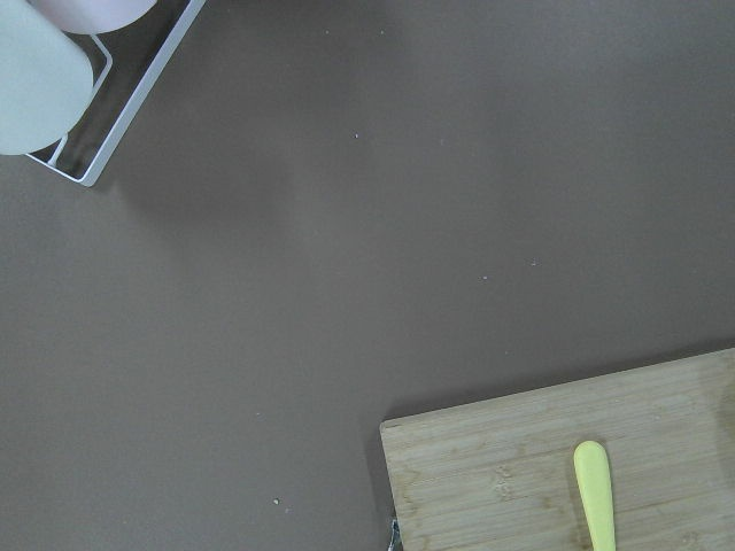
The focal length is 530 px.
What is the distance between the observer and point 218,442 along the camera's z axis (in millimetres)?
365

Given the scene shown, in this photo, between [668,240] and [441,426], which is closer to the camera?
[441,426]

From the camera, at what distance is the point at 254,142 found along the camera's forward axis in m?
0.382

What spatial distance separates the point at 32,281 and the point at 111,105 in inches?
5.33

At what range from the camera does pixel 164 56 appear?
1.247ft

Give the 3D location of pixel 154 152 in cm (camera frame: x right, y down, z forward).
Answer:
(-15.2, -9.0, 38.0)

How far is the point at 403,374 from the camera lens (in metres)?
0.371

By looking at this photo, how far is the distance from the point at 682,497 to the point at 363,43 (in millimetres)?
384

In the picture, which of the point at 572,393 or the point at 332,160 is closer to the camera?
the point at 572,393

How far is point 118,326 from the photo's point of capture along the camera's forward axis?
37.0 cm

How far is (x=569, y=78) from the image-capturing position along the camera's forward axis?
0.389 metres

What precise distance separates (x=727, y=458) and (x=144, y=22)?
0.501 m

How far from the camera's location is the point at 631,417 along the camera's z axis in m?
0.356

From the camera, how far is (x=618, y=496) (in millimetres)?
353

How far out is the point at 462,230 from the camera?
379mm

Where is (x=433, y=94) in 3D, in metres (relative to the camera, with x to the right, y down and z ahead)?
(0.047, -0.133, 0.386)

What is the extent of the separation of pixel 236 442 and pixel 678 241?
0.341 m

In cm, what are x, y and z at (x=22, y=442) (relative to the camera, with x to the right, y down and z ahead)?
(-23.6, 11.2, 36.3)

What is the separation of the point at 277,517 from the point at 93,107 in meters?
0.311

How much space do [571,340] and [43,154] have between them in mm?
387
